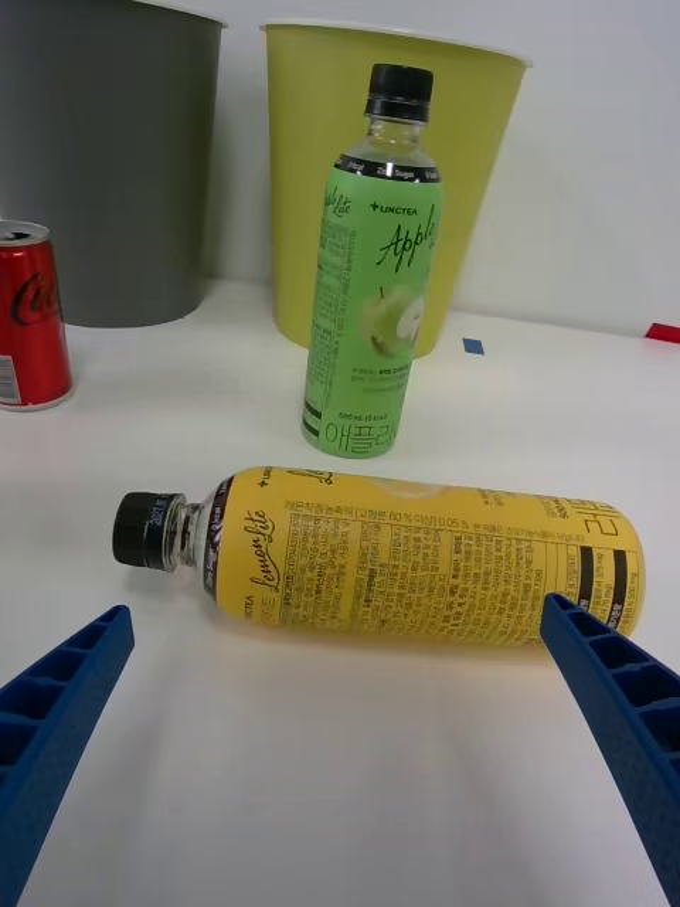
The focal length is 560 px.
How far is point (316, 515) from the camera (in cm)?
20.7
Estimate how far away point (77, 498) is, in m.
0.291
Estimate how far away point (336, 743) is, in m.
0.198
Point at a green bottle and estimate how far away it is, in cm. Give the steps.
Position in the image: (370, 282)
Edges: (341, 455), (405, 66)
Span in pixels = sqrt((405 - 341)^2 + (455 - 66)^2) = 394 px
Physical span ≈ 20.5 cm
Depth = focal length * physical span / span in pixels = 560 * 20.5 / 394 = 29.1 cm
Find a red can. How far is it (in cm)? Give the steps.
Position in the image: (27, 333)
Edges: (36, 224), (36, 407)
Span in pixels = 407 - 224 = 183 px
Physical span ≈ 11.2 cm
Depth = focal length * physical span / span in pixels = 560 * 11.2 / 183 = 34.3 cm
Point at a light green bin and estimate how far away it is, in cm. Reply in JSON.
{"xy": [298, 186], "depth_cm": 41.9}
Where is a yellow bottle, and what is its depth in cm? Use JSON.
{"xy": [411, 556], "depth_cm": 20.4}
